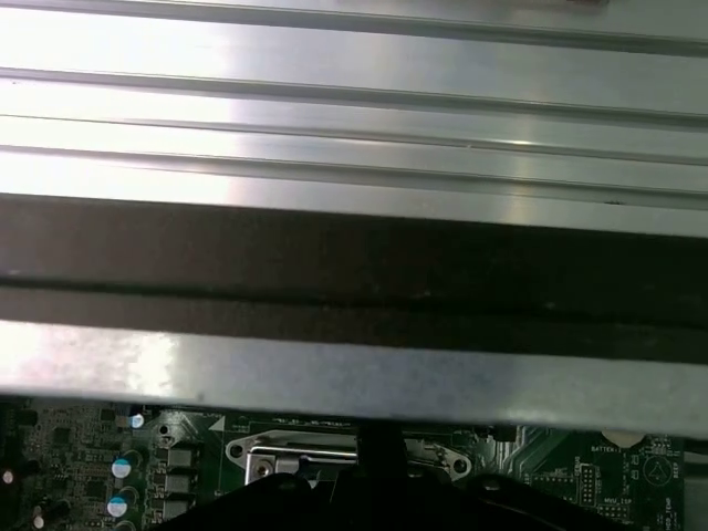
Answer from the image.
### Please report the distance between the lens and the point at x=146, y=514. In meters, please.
0.181 meters

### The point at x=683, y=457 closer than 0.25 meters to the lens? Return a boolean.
True

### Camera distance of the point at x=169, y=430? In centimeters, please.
18.4 centimeters

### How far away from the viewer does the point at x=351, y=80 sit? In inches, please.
8.7 inches

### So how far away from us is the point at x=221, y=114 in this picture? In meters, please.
0.219 meters

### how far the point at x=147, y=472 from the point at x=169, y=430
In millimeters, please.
19 millimeters

